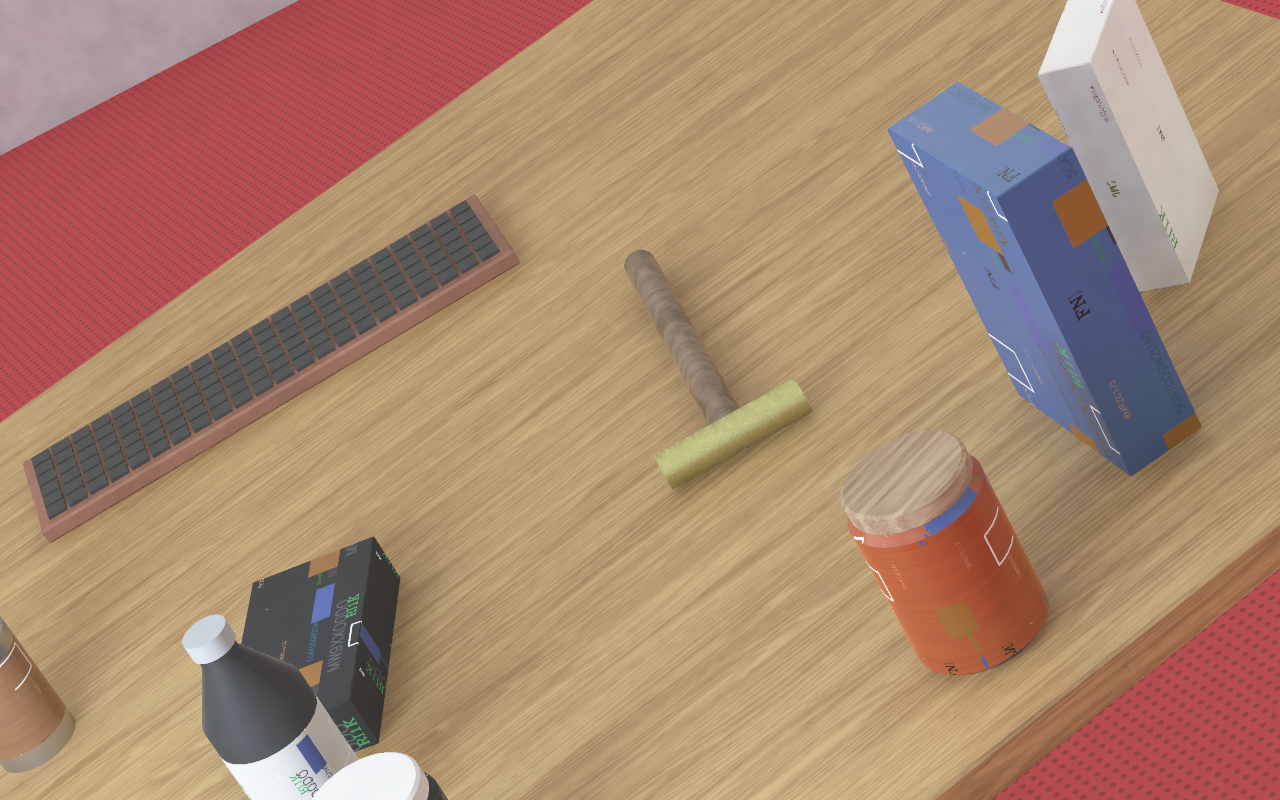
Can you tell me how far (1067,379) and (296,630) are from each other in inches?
22.63

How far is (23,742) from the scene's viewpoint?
2.387 metres

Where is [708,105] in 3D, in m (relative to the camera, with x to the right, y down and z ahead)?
(0.056, -0.241, 2.747)

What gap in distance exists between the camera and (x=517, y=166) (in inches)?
110.89

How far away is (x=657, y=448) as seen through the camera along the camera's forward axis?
2.362 meters

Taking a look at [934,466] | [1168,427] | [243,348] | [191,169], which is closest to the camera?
[934,466]

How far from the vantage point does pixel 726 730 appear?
206.5cm

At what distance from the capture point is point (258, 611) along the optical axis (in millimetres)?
2348

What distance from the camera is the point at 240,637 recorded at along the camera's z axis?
7.921 feet

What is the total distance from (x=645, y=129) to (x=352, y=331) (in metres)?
0.301

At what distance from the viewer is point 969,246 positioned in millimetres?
2095

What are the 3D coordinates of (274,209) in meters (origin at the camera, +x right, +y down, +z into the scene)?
(-0.564, -0.294, 5.183)

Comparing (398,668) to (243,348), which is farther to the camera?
(243,348)

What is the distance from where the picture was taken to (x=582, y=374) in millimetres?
2492

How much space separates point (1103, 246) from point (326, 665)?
60.6 cm

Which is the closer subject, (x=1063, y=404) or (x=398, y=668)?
(x=1063, y=404)

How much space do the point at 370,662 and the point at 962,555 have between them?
1.620ft
